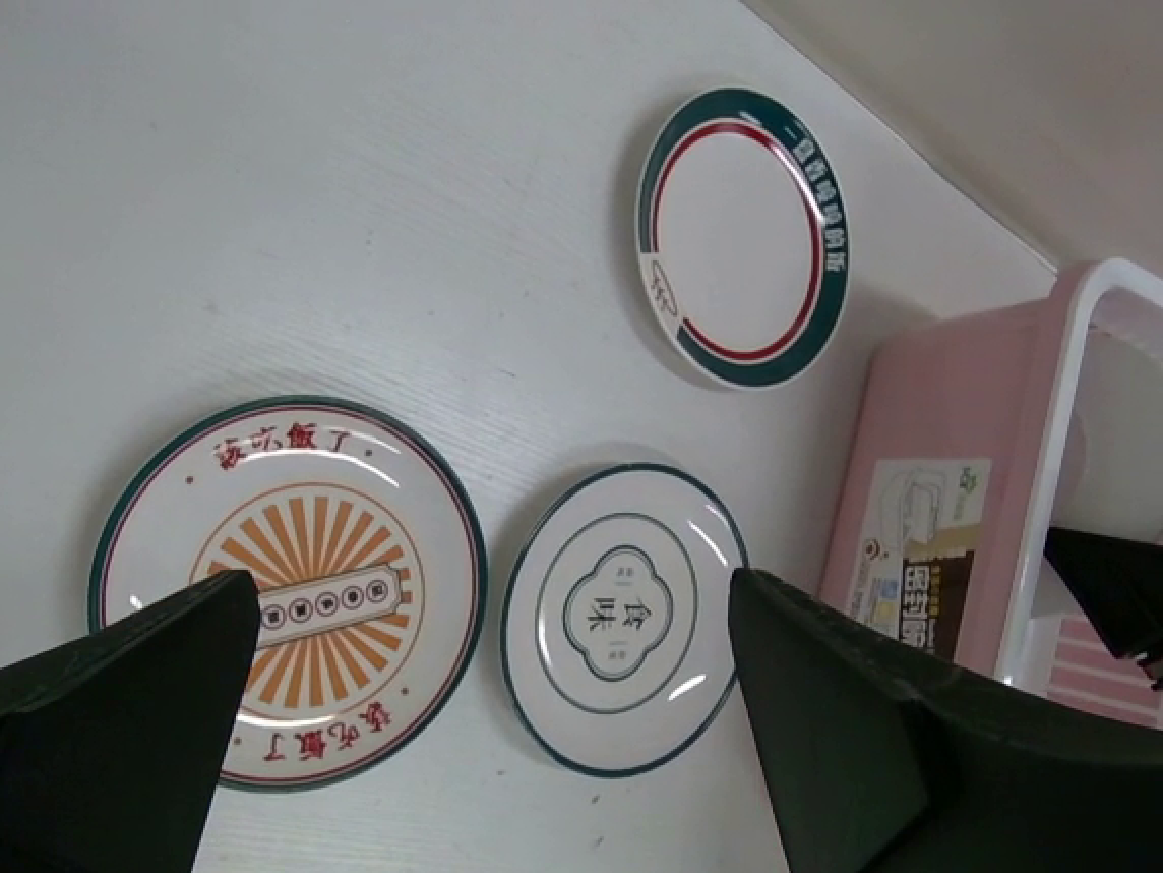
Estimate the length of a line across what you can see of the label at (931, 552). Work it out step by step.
True size ~ 7.3 cm
Edges: (861, 539), (973, 560)
Apparent size = sqrt((973 - 861)**2 + (560 - 539)**2) = 114 px
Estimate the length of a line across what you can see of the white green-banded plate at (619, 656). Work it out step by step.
True size ~ 18.3 cm
Edges: (606, 776), (635, 464)
Apparent size = sqrt((635 - 606)**2 + (776 - 464)**2) = 313 px
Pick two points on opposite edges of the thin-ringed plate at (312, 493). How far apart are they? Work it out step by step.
True size ~ 17.8 cm
Edges: (178, 438), (424, 725)
Apparent size = sqrt((424 - 178)**2 + (725 - 438)**2) = 378 px
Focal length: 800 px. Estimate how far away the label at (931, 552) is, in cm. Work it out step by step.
Depth = focal length * true size / apparent size = 800 * 7.3 / 114 = 51.2 cm
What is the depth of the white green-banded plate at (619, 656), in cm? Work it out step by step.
Depth = focal length * true size / apparent size = 800 * 18.3 / 313 = 46.8 cm
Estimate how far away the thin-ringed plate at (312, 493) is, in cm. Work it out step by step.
Depth = focal length * true size / apparent size = 800 * 17.8 / 378 = 37.7 cm
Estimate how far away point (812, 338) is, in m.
0.514
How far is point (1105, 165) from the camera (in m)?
0.558
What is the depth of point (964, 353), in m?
0.490
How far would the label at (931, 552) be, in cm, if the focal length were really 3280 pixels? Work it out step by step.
Depth = focal length * true size / apparent size = 3280 * 7.3 / 114 = 210.0 cm
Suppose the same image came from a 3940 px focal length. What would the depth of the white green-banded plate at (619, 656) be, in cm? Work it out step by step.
Depth = focal length * true size / apparent size = 3940 * 18.3 / 313 = 230.4 cm
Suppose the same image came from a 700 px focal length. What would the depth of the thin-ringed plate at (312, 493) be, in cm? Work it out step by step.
Depth = focal length * true size / apparent size = 700 * 17.8 / 378 = 33.0 cm
